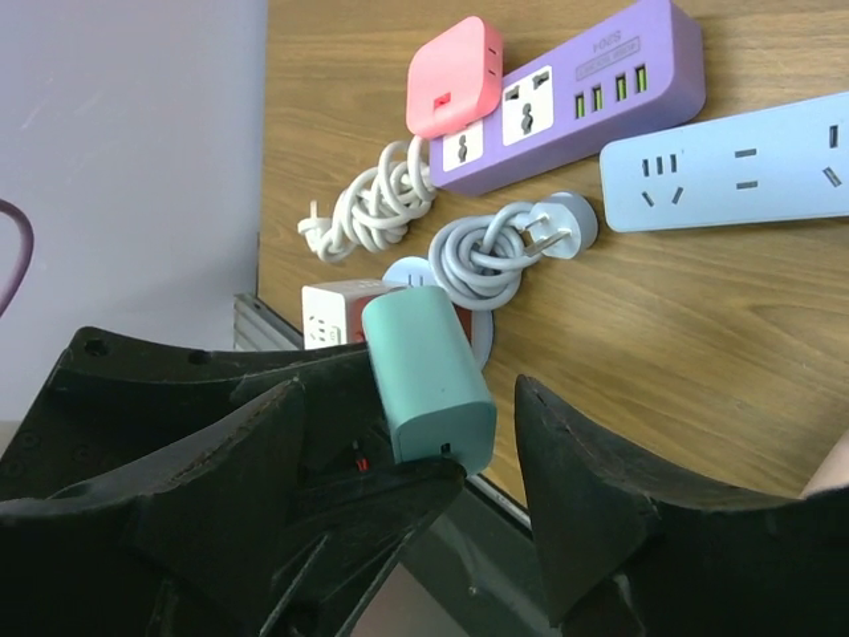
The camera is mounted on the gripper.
Q: Towing the mint-green charger plug @ [434, 394] and the white power strip @ [774, 165] away from the lens together, is the mint-green charger plug @ [434, 394] the trailing one?
A: yes
Q: Someone says the mint-green charger plug @ [434, 394] is nearer to the camera than the pink adapter @ [455, 72]. Are they right?
A: yes
Q: Which direction, as seen by the camera, would carry the mint-green charger plug @ [434, 394] away from the white power strip @ [774, 165] rather than toward it: left or right?
A: left
Q: Moving from the pink adapter @ [455, 72] to the white power strip @ [774, 165], does the horizontal pixel coordinate increase?
A: yes
Q: Sweeping your gaze down the frame from its upper edge, which would you notice first, the white power strip @ [774, 165] or the mint-green charger plug @ [434, 394]?
A: the white power strip
Q: Lowering the maximum range of a depth filter until one of the white power strip @ [774, 165] or the pink adapter @ [455, 72] is dropped, which goes first?
A: the pink adapter
